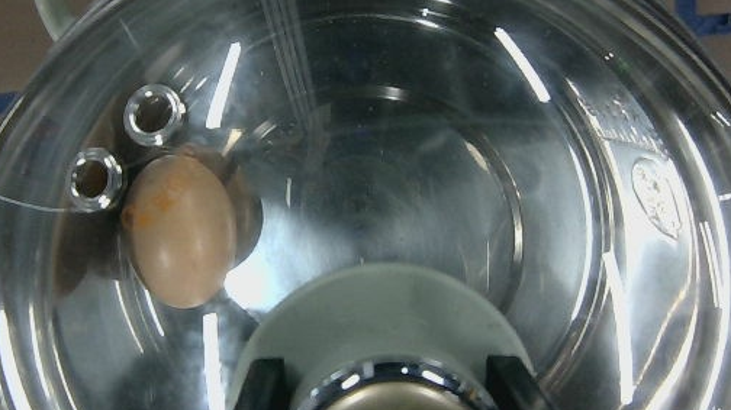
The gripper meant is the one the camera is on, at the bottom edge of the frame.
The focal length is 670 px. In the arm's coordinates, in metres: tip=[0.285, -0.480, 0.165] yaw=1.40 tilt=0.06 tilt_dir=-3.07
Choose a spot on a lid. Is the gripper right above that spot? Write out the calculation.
Lid: at (567, 180)
Where the gripper would land: (383, 393)
Offset right in the picture ≈ 0.081 m
Offset up in the picture ≈ 0.037 m
Picture right, in the arm's axes = (cos(yaw), sin(yaw)) = (cos(1.40), sin(1.40)) = (0.170, 0.985)
Picture up, in the arm's axes = (-sin(yaw), cos(yaw)) = (-0.985, 0.170)
Move = offset right × picture right + offset up × picture up = 0.081 × (0.170, 0.985) + 0.037 × (-0.985, 0.170) = (-0.023, 0.086) m
New position = tip + move = (0.285, -0.480) + (-0.023, 0.086) = (0.262, -0.394) m
Distance to move = √((-0.023)² + 0.086²) = 0.089 m
Lined up (within 0.02 m)? 0.089 ≥ 0.02, so no
